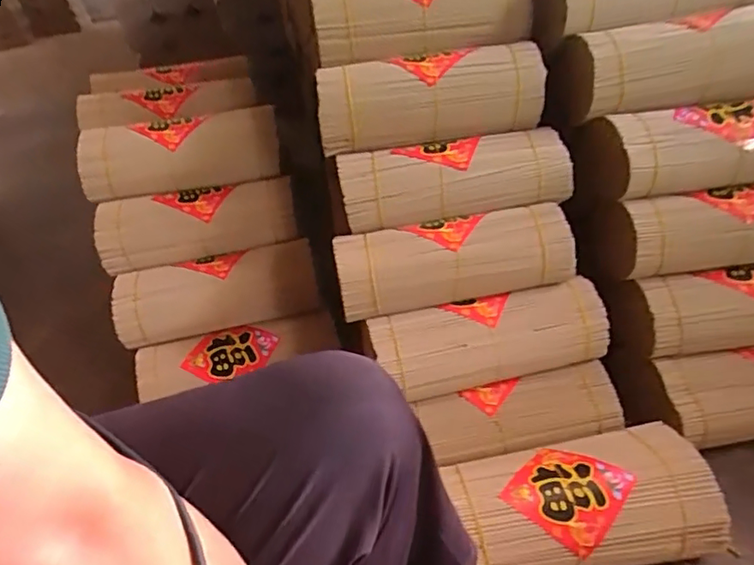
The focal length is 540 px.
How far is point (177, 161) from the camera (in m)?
0.85
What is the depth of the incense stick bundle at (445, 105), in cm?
80.3
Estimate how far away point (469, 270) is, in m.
0.71
